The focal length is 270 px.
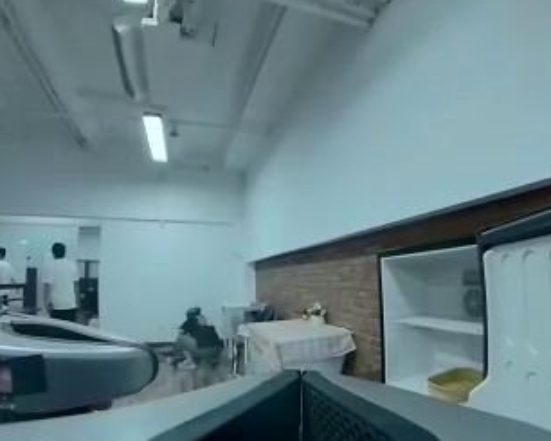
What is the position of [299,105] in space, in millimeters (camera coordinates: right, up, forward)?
(236, 1216, 2748)

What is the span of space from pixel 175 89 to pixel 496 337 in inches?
115.63

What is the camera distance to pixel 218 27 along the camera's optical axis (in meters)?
2.15

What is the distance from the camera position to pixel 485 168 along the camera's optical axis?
0.85 metres

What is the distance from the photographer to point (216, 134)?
3.90 meters

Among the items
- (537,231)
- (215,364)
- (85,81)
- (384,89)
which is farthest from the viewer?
(215,364)

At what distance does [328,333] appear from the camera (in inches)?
71.41

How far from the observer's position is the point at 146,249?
4.36 metres

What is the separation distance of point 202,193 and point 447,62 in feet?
14.35

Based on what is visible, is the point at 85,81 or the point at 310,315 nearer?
the point at 310,315

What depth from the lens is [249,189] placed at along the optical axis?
4592 millimetres

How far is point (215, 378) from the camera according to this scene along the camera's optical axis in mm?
2874

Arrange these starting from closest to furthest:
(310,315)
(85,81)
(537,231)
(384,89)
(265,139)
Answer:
(537,231)
(384,89)
(310,315)
(85,81)
(265,139)

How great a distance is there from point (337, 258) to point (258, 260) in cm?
207.4

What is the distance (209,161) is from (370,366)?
418.2 cm

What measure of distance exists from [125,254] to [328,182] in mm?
3713

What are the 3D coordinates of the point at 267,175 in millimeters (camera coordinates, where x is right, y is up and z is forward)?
(-114, 607, 3658)

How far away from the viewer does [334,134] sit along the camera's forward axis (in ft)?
6.67

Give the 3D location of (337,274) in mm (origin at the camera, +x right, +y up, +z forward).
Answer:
(500, -439, 2129)

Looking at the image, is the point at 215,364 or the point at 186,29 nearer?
the point at 186,29

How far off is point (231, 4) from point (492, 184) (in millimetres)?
2280

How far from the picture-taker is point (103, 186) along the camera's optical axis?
14.303ft
